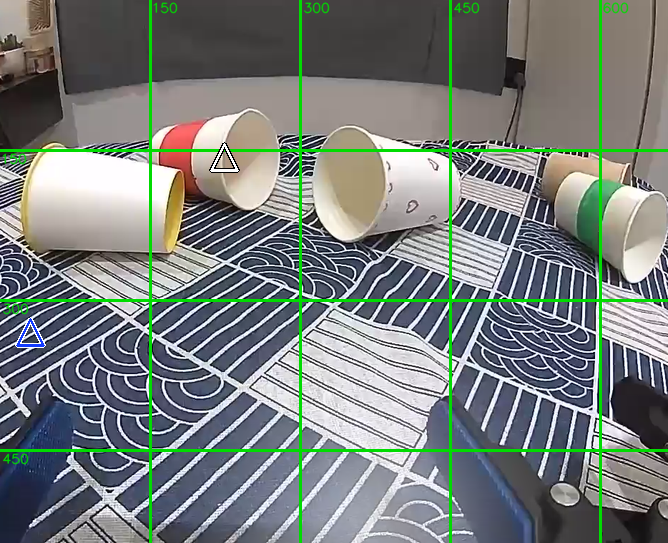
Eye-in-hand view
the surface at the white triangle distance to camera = 30.5 centimeters
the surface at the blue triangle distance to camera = 18.7 centimeters
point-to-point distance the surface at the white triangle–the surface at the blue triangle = 18.3 centimeters
